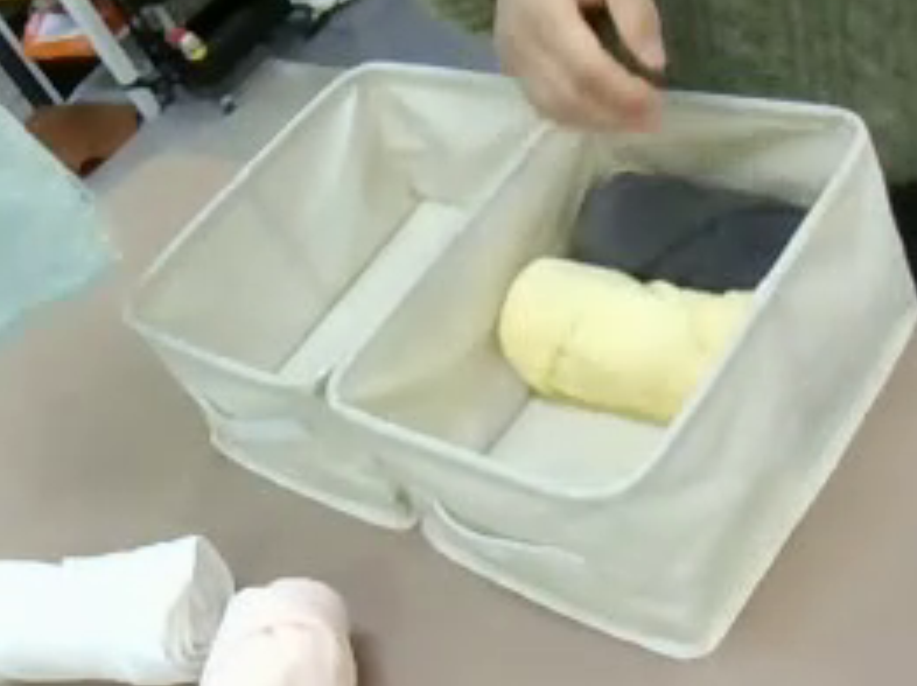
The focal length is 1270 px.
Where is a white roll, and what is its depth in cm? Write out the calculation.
Pixel: (131, 614)
Opposite edges: (80, 556), (95, 678)
Size in the image = √((95 - 80)² + (678 - 556)²) = 123 px
True size ≈ 8.1 cm
Distance = focal length · true size / size in the image = 1270 · 8.1 / 123 = 83.6 cm
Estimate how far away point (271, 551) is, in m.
0.849
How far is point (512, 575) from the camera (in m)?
0.715
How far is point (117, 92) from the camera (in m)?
3.640
